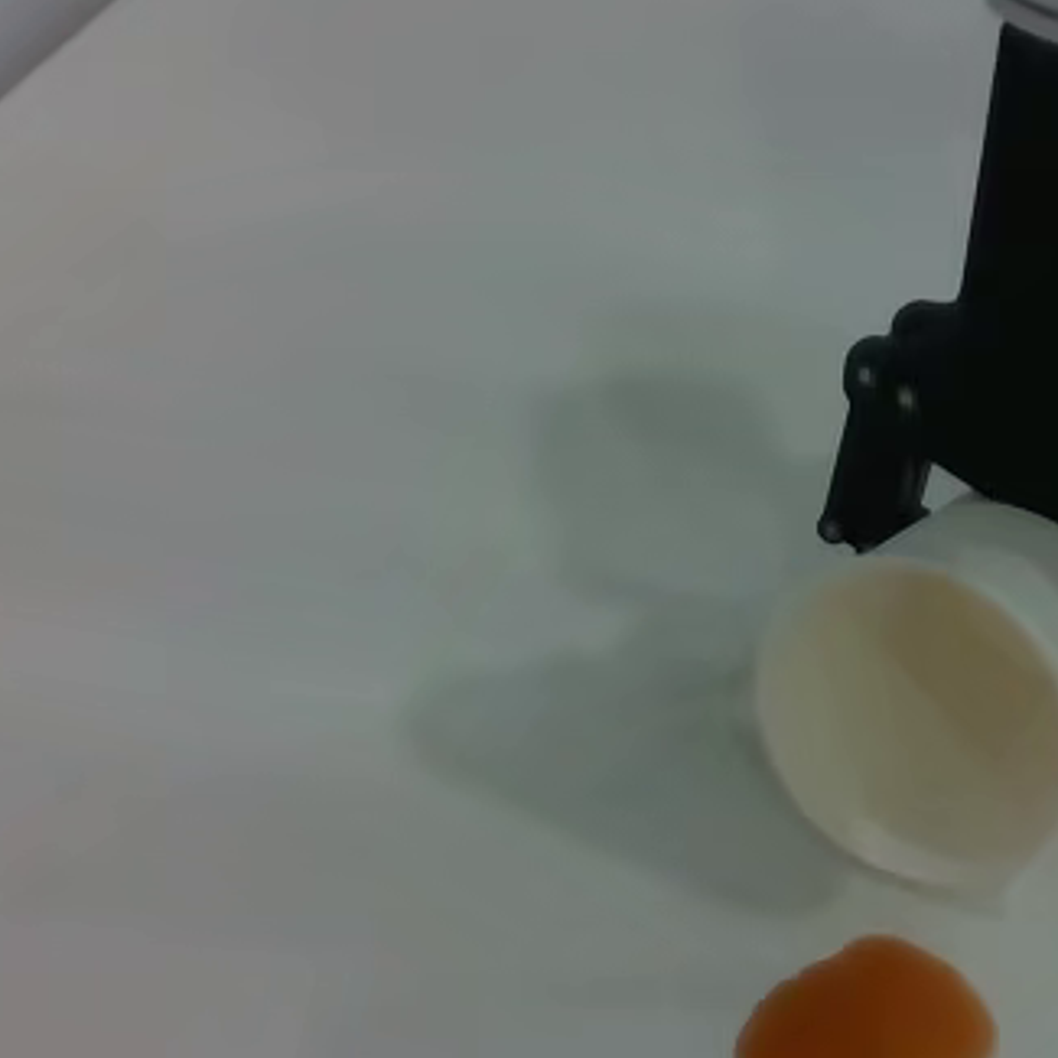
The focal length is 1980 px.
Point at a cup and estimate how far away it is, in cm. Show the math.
Location: (922, 717)
Edges: (881, 874), (982, 504)
Apparent size = √((982 - 881)² + (874 - 504)²) = 384 px
Actual size ≈ 8.1 cm
Depth = focal length × actual size / apparent size = 1980 × 8.1 / 384 = 41.8 cm
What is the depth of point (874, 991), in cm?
39.6
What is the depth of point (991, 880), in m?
0.417
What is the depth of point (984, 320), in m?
0.379
